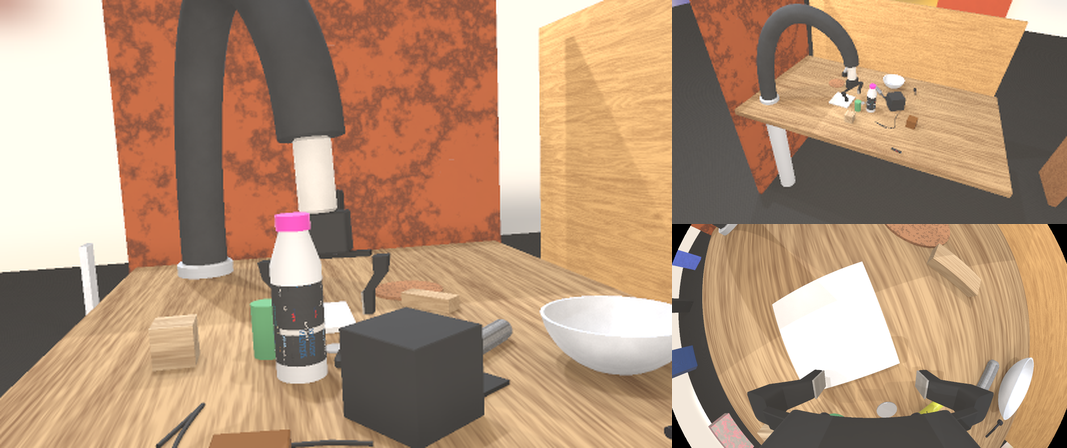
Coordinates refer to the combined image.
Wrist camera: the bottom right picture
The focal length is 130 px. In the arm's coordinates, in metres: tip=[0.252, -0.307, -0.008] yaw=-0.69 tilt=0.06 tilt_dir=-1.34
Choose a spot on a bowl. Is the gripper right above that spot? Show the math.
Bowl: pixel (1006, 385)
Going straight down, the gripper lands at: (869, 373)
Gap right in the image ≈ 0.220 m
Gap up in the image ≈ -0.042 m
Image right, in the arm's axes = (cos(yaw), sin(yaw)) = (cos(-0.69), sin(-0.69)) = (0.771, -0.637)
Image up, in the arm's axes = (-sin(yaw), cos(yaw)) = (0.637, 0.771)
Move = gap right × image right + gap up × image up = 0.220 × (0.771, -0.637) + (-0.042) × (0.637, 0.771) = (0.143, -0.173) m
Goal = tip + move = (0.252, -0.307) + (0.143, -0.173) = (0.395, -0.480) m
Length of the move = √(0.143² + (-0.173)²) = 0.224 m
Lined up (within 0.02 m)? 0.224 ≥ 0.02, so no
